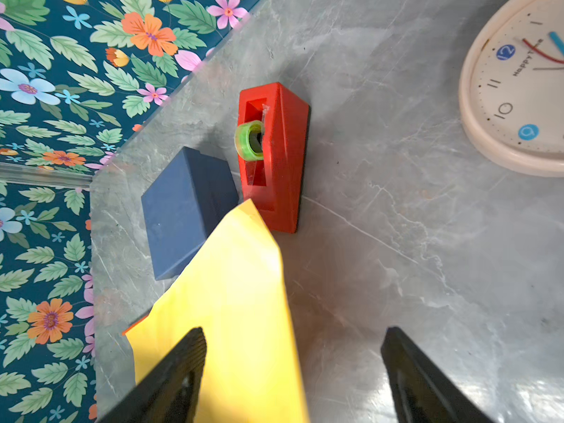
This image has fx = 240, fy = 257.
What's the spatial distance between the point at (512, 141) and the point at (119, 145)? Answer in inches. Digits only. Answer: 32
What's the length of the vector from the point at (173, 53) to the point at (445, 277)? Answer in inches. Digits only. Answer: 21
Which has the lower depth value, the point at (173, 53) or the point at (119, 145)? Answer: point at (173, 53)
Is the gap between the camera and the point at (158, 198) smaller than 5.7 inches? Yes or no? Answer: No
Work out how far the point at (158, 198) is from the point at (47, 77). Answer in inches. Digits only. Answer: 13
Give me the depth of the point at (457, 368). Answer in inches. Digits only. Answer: 8
